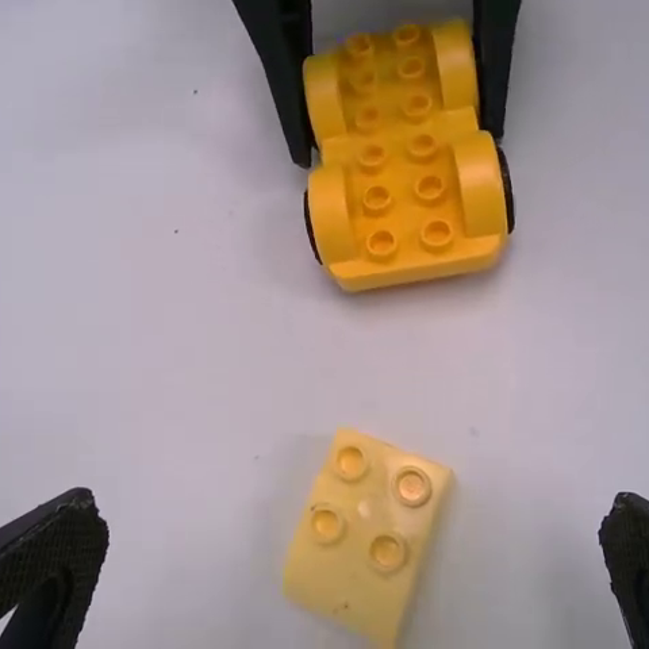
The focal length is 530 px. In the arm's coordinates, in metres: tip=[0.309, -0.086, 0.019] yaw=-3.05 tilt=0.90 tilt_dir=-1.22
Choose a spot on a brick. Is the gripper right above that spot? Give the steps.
Brick: at (368, 538)
Where the gripper would land: (397, 529)
Gap right in the image: about -0.007 m
Gap up in the image: about -0.002 m
Image right, in the arm's axes = (cos(yaw), sin(yaw)) = (cos(-3.05), sin(-3.05)) = (-0.996, -0.091)
Image up, in the arm's axes = (-sin(yaw), cos(yaw)) = (0.091, -0.996)
Move = gap right * image right + gap up * image up = -0.007 * (-0.996, -0.091) + (-0.002) * (0.091, -0.996) = (0.007, 0.003) m
New position = tip + move = (0.309, -0.086) + (0.007, 0.003) = (0.316, -0.083) m
Length of the move = sqrt(0.007^2 + 0.003^2) = 0.008 m
Lined up (within 0.02 m)? 0.008 < 0.02, so yes
